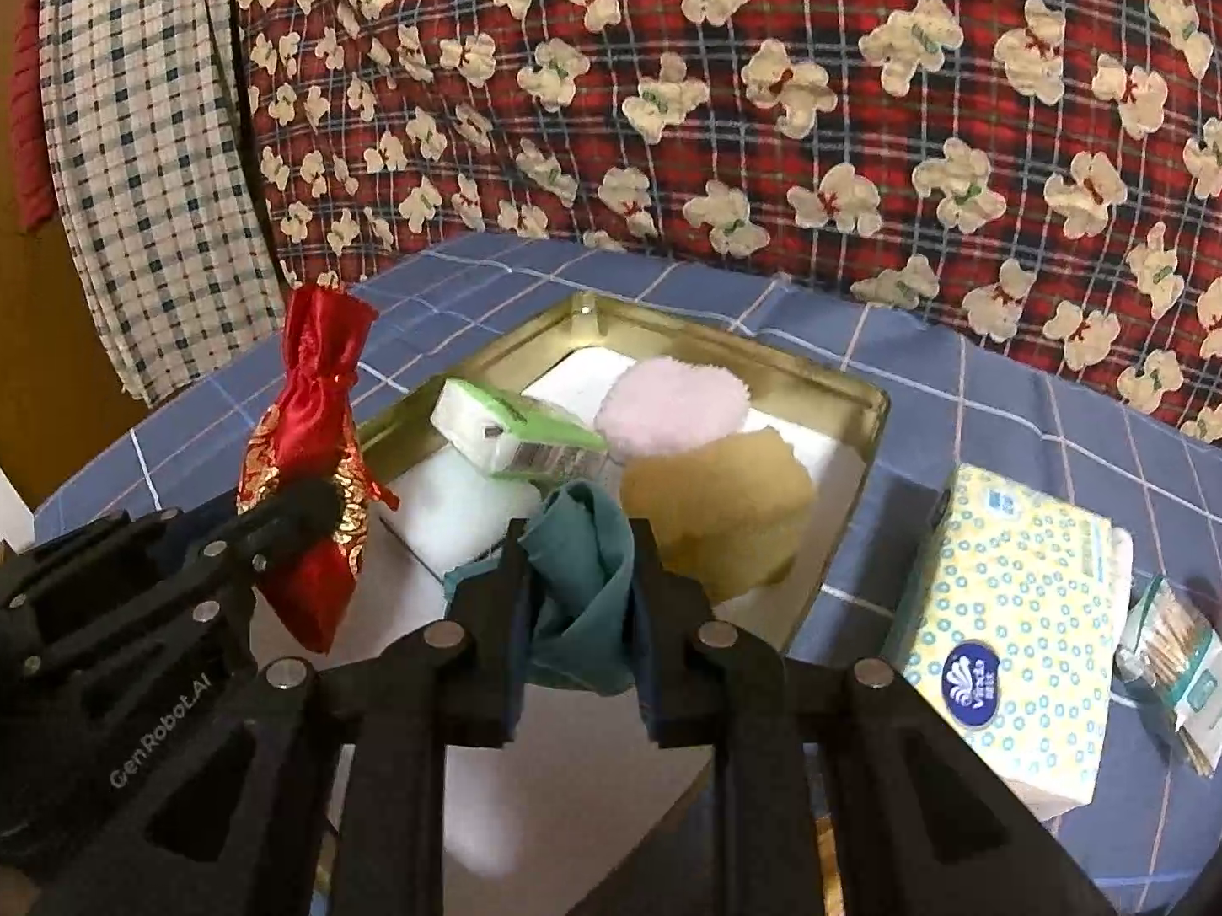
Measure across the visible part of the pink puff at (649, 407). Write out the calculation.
Real size ~ 7.6 cm
Endpoints: (596, 412), (749, 398)
Apparent size = sqrt((749 - 596)**2 + (412 - 398)**2) = 154 px
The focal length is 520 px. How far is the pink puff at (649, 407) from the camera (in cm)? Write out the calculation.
Depth = focal length * real size / apparent size = 520 * 7.6 / 154 = 25.7 cm
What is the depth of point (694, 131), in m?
0.37
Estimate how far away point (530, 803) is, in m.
0.13
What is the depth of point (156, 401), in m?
0.78
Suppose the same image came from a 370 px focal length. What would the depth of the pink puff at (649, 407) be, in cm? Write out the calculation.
Depth = focal length * real size / apparent size = 370 * 7.6 / 154 = 18.3 cm
